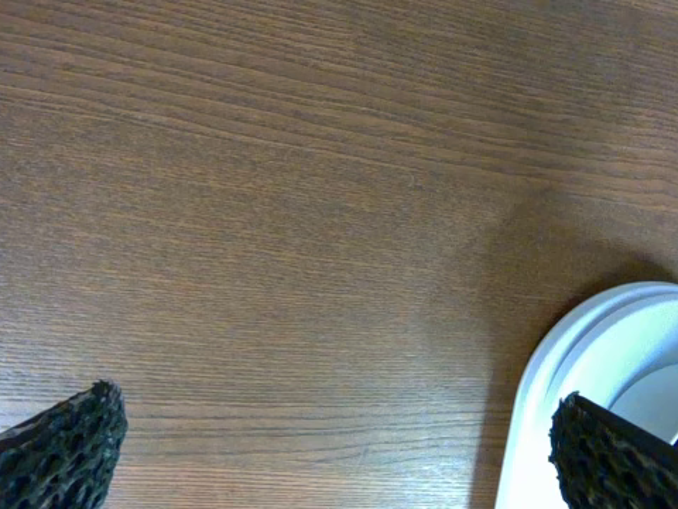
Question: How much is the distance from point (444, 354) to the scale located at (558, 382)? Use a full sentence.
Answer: From point (444, 354) to the scale located at (558, 382) it is 6.1 centimeters.

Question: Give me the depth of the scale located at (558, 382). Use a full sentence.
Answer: The scale located at (558, 382) lies at roughly 23.7 centimeters from the camera.

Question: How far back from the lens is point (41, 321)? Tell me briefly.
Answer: The distance between the lens and point (41, 321) is 22.8 centimeters.

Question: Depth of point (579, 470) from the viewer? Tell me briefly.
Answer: Point (579, 470) appears at a camera distance of 8.7 centimeters.

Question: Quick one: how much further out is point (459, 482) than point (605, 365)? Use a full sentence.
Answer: The distance from the camera to point (459, 482) exceeds that to point (605, 365) by 4.4 centimeters.

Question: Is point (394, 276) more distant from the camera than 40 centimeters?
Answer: No.

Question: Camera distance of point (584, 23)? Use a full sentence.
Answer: The distance between the camera and point (584, 23) comes out to 24.6 centimeters.

